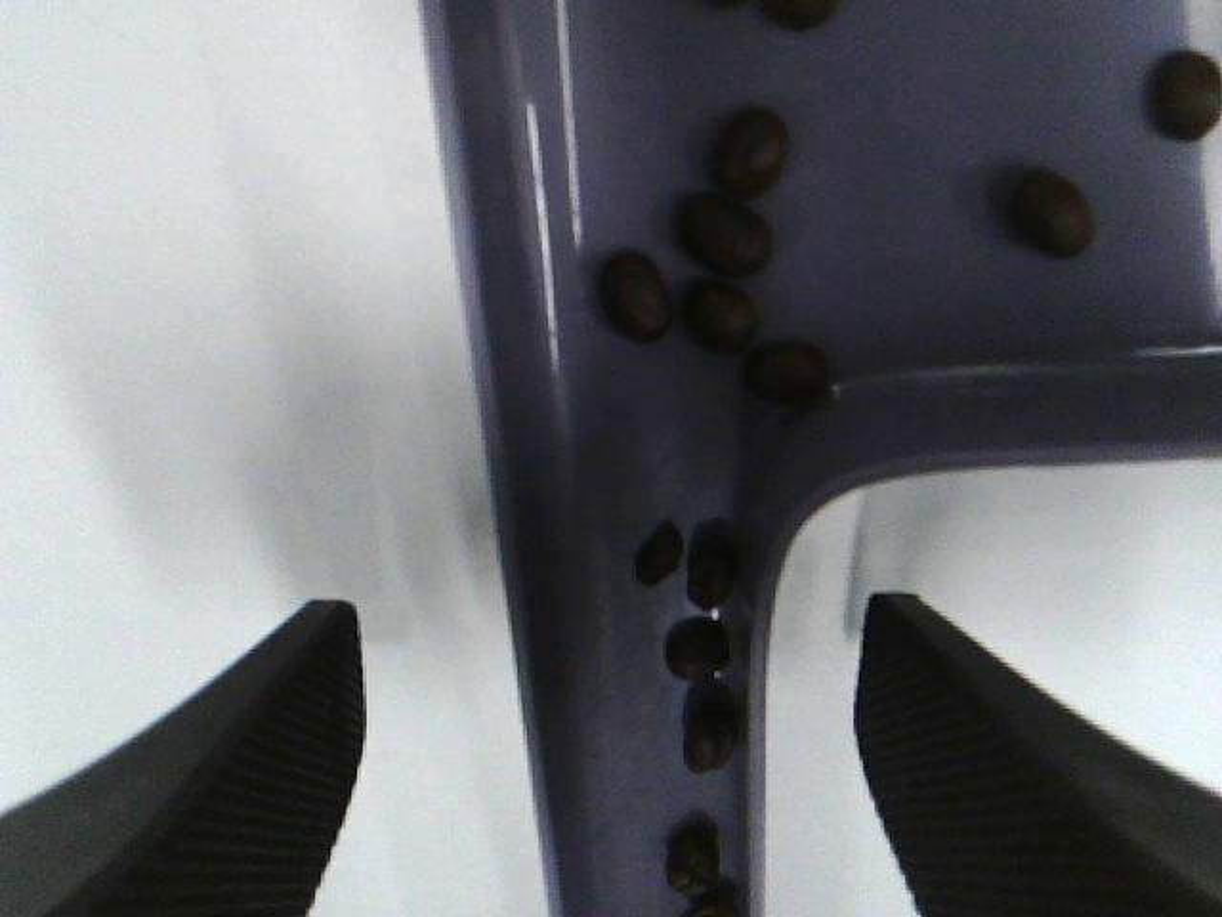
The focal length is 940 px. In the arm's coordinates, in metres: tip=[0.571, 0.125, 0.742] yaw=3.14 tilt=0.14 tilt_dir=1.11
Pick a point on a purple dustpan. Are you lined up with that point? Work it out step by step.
Purple dustpan: at (898, 211)
Going straight down, the gripper lands at: (614, 556)
Offset right in the image ≈ 0.034 m
Offset up in the image ≈ 0.053 m
Image right, in the arm's axes = (cos(yaw), sin(yaw)) = (cos(3.14), sin(3.14)) = (-1.000, 0.002)
Image up, in the arm's axes = (-sin(yaw), cos(yaw)) = (-0.002, -1.000)
Move = offset right × image right + offset up × image up = 0.034 × (-1.000, 0.002) + 0.053 × (-0.002, -1.000) = (-0.034, -0.053) m
Goal = tip + move = (0.571, 0.125) + (-0.034, -0.053) = (0.537, 0.072) m
Distance to move = √((-0.034)² + (-0.053)²) = 0.063 m
Lined up (within 0.02 m)? 0.063 ≥ 0.02, so no
